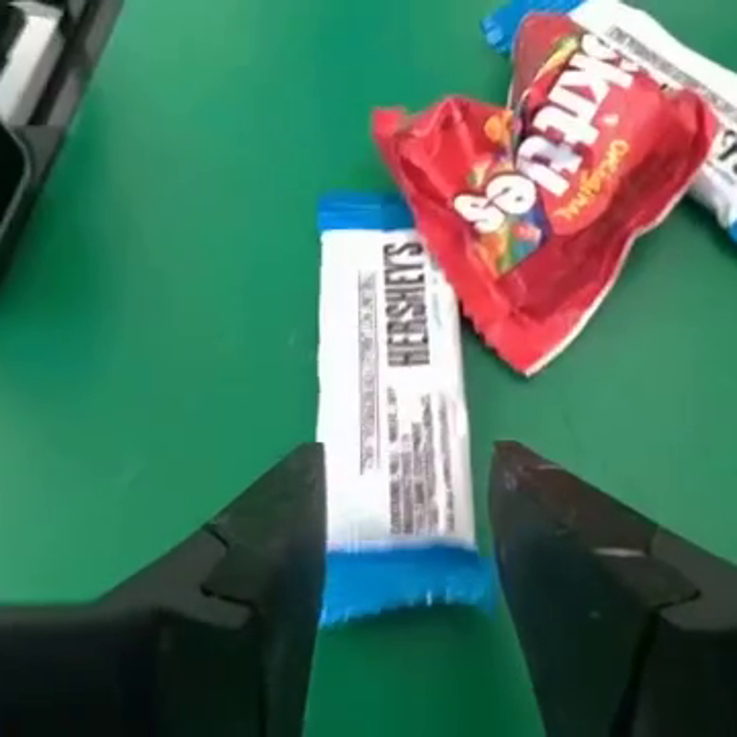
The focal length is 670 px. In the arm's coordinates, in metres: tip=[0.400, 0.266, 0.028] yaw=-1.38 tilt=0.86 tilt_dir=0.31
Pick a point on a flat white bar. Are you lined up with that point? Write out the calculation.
Flat white bar: at (392, 389)
Where the gripper would land if lowered straight down: (413, 504)
Offset right in the image ≈ -0.004 m
Offset up in the image ≈ 0.022 m
Image right, in the arm's axes = (cos(yaw), sin(yaw)) = (cos(-1.38), sin(-1.38)) = (0.190, -0.982)
Image up, in the arm's axes = (-sin(yaw), cos(yaw)) = (0.982, 0.190)
Move = offset right * image right + offset up * image up = -0.004 * (0.190, -0.982) + 0.022 * (0.982, 0.190) = (0.021, 0.008) m
Target = tip + move = (0.400, 0.266) + (0.021, 0.008) = (0.421, 0.274) m
Length of the move = sqrt(0.021^2 + 0.008^2) = 0.022 m
Lined up (within 0.02 m)? 0.022 >= 0.02, so no
